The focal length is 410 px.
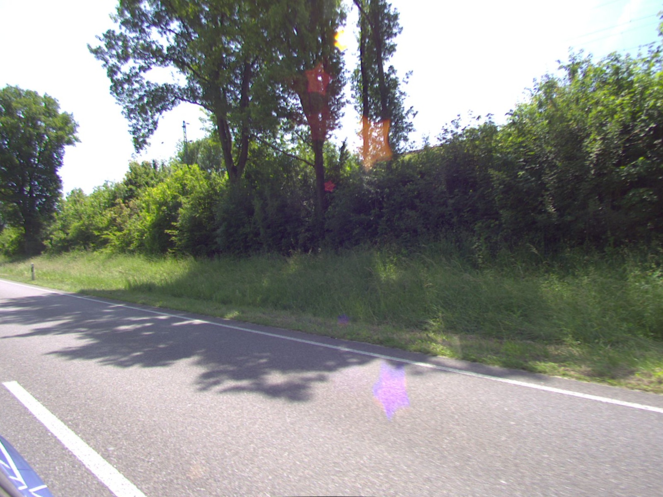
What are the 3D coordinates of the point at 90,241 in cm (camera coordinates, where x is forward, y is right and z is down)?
(3648, -2119, -63)

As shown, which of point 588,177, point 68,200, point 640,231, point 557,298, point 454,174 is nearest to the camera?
point 557,298

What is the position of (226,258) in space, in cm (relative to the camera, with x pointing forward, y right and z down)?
(2194, -557, 53)

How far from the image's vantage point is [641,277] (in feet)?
25.7

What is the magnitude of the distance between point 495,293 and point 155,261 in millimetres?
20353

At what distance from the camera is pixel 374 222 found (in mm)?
15374

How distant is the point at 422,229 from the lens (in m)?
13.5

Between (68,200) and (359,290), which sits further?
(68,200)

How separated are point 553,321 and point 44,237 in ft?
181

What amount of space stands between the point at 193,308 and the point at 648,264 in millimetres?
10458

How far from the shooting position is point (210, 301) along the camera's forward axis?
43.2 ft

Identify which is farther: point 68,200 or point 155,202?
point 68,200

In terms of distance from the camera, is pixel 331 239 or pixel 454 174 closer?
pixel 454 174

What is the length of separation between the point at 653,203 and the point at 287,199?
14.2 metres

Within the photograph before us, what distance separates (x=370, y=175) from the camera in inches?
595

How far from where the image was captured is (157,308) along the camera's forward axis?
1145 centimetres

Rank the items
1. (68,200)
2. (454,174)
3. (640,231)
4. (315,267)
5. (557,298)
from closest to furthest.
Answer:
(557,298) < (640,231) < (454,174) < (315,267) < (68,200)

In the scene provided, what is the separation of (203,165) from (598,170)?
223 ft

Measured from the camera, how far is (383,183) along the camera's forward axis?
1530 centimetres

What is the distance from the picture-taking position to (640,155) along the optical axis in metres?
10.5

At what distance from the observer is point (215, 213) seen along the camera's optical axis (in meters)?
24.7

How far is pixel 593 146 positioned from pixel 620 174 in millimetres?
891

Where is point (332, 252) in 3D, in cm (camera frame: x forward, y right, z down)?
(1468, 4, 12)
